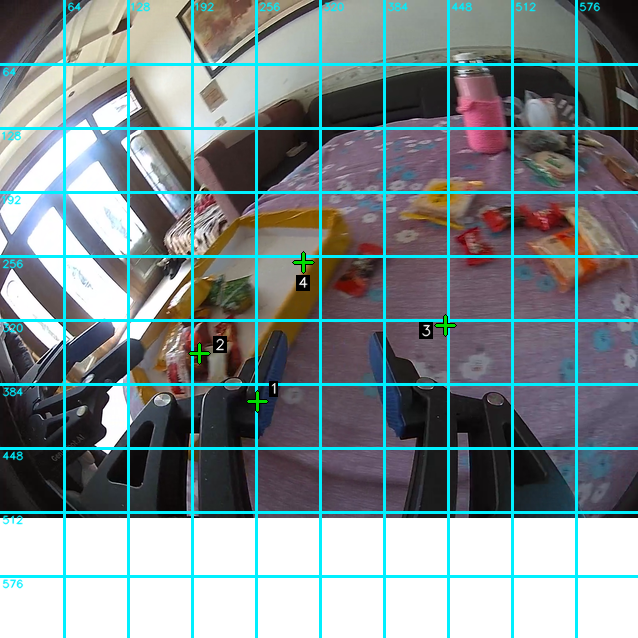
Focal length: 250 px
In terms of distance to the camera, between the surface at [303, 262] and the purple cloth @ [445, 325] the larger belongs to the surface at [303, 262].
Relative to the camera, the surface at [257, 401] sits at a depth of 7.1 centimetres.
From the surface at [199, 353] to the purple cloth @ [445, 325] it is 25.1 centimetres.
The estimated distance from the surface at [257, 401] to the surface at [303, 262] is 25.4 centimetres.
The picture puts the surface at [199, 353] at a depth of 23.7 centimetres.
